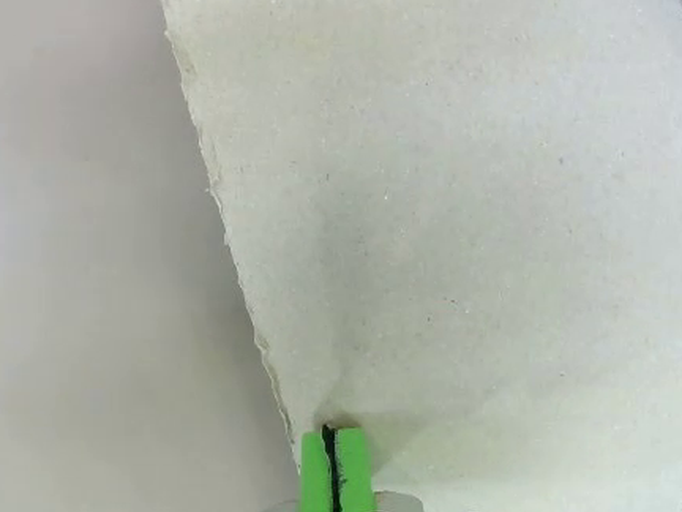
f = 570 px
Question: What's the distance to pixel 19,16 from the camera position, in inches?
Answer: 8.0 in

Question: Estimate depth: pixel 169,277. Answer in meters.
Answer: 0.238 m

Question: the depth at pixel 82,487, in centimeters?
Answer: 27.6 cm

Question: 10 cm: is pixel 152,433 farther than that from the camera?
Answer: Yes

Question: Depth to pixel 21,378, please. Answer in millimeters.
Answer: 255 mm

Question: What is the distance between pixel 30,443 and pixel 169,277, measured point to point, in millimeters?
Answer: 135 mm

